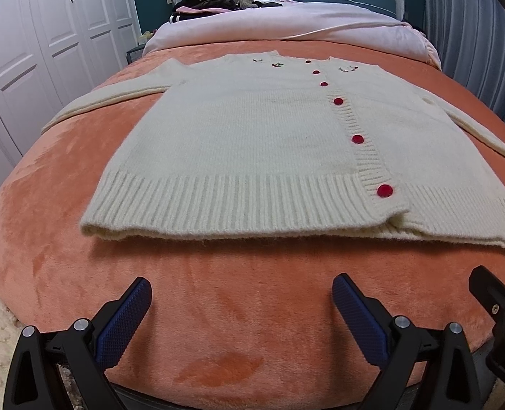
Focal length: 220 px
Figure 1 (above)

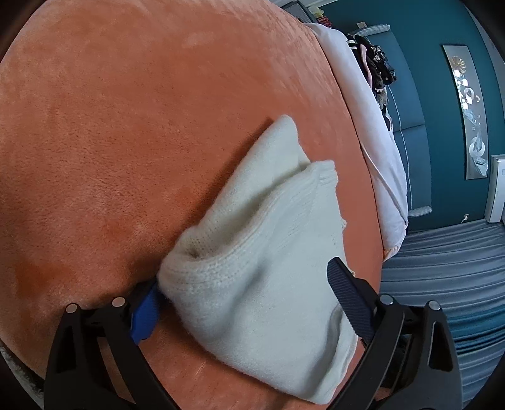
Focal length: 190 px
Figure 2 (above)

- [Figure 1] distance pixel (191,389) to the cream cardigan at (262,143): 7.6 in
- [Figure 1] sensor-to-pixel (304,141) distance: 7.7 in
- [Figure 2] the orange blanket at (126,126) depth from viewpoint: 3.2 in
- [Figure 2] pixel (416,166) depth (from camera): 53.4 in
